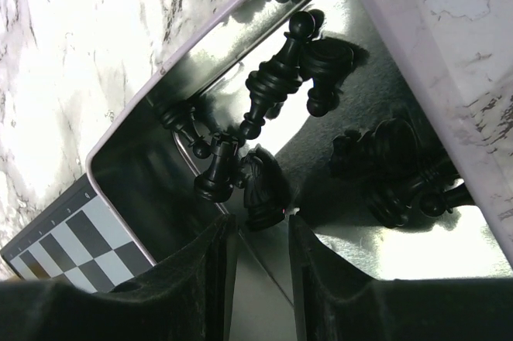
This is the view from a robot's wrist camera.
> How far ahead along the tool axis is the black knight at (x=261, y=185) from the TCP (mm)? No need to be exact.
7 mm
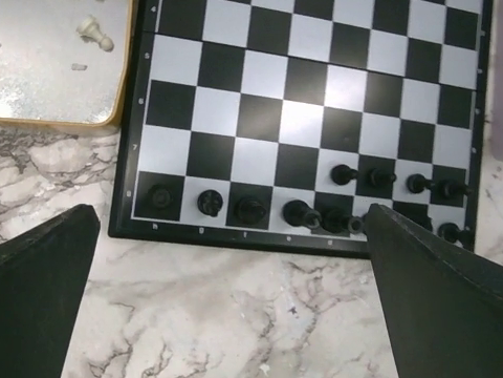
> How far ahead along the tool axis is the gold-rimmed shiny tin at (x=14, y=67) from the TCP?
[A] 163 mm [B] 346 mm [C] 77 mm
A
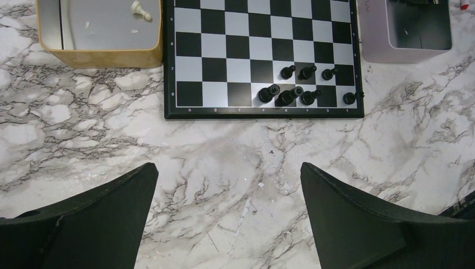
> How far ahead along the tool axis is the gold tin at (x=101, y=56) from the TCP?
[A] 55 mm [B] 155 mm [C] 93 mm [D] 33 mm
B
